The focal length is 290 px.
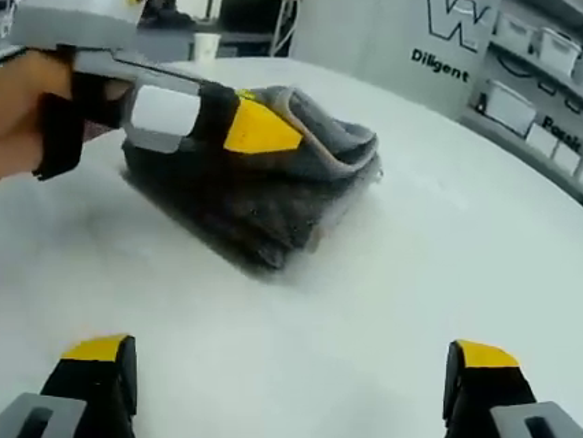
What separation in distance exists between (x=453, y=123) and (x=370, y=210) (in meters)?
0.68

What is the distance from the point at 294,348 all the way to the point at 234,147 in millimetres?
112

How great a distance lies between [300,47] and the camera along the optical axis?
2438 millimetres

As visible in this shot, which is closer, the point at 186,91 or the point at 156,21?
the point at 186,91

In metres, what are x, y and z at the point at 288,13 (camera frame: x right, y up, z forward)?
(-0.012, 1.862, 2.146)

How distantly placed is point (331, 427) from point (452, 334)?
0.365ft

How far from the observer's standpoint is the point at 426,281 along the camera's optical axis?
21.0 centimetres

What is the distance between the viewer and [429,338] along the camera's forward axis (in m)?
0.17

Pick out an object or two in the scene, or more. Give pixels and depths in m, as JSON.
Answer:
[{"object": "table", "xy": [281, 390], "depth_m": 0.128}]

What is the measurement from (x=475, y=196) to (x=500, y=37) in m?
1.87

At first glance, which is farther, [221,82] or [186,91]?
[221,82]

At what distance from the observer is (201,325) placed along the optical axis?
14.8 cm

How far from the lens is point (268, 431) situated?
110 millimetres

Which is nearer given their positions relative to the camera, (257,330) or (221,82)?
(257,330)

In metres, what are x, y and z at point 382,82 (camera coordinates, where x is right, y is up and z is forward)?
(0.831, 1.217, 2.318)

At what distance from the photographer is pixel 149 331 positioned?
0.14 metres

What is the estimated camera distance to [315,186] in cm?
17.7

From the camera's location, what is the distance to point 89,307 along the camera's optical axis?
0.13m
